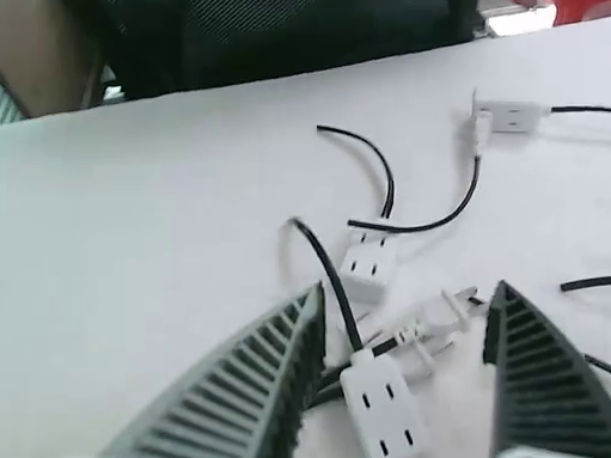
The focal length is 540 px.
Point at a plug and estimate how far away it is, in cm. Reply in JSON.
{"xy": [383, 408], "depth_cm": 25.6}
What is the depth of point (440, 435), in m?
0.263
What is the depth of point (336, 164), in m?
0.414
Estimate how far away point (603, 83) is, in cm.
43.0
